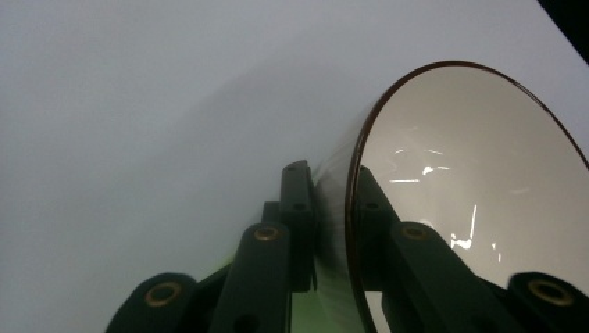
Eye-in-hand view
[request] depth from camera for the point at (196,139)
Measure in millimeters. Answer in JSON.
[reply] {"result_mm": 127}
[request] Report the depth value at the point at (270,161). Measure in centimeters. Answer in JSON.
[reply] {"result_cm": 13.7}
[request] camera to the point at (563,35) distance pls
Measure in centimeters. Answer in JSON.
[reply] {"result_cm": 27.8}
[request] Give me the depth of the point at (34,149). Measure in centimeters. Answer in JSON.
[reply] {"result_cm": 10.4}
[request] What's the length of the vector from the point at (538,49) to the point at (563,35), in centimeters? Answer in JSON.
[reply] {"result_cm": 5.2}
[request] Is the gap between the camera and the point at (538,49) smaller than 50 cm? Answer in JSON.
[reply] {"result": true}
